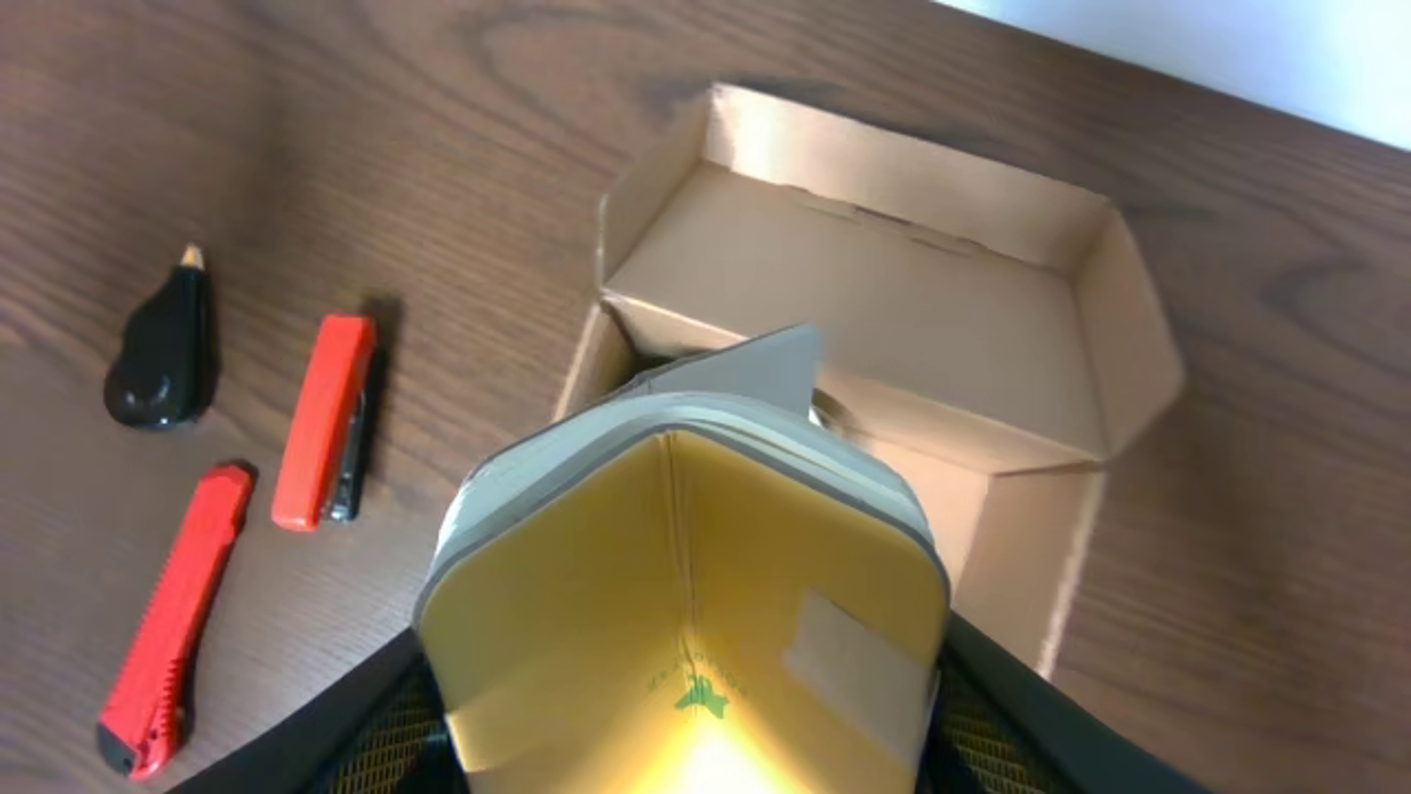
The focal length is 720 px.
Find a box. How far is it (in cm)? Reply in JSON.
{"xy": [790, 217], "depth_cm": 34.8}
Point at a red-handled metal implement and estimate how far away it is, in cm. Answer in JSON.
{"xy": [139, 720], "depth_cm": 33.3}
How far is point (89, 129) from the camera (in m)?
0.395
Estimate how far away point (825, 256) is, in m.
0.323
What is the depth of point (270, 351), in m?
0.372
